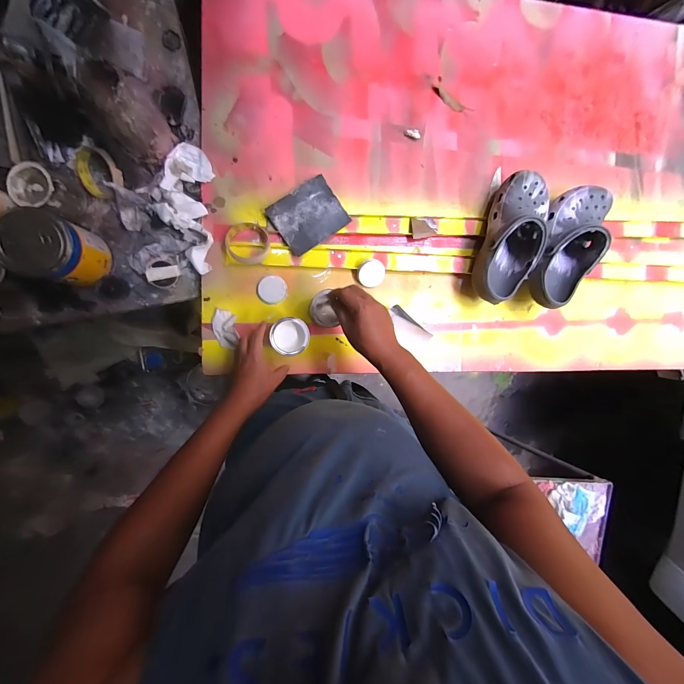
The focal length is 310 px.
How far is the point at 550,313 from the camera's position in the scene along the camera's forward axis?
2.369 feet

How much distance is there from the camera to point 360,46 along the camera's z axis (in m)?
0.634

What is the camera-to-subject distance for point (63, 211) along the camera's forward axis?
0.533 metres

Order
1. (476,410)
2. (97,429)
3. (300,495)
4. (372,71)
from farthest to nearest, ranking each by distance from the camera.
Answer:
1. (476,410)
2. (97,429)
3. (372,71)
4. (300,495)

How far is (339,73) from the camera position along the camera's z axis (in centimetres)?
63.5

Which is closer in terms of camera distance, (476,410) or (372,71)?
(372,71)

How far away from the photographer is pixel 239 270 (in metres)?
0.615

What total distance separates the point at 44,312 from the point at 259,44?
66.2 centimetres

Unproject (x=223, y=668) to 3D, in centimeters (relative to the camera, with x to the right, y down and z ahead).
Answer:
(-6.7, 18.5, 17.4)

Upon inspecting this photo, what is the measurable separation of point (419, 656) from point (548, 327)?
2.429 ft

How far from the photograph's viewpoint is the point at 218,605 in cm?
20.2

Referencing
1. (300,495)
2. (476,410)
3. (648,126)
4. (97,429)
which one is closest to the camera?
(300,495)

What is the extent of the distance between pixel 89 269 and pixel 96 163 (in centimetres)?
20.3

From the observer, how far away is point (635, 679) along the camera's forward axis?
0.174 m

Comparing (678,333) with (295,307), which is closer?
(295,307)

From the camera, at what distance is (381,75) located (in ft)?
2.120

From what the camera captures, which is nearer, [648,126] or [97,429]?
[648,126]

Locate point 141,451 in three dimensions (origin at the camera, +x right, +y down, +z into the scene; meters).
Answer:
(-0.800, 0.435, 1.223)

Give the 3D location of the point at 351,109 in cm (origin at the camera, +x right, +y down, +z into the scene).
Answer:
(2.0, -48.7, 64.2)

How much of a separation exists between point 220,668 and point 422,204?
0.747 m

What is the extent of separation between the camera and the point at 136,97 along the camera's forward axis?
454 millimetres

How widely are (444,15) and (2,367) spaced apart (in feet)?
5.539

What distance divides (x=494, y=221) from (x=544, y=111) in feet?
1.017
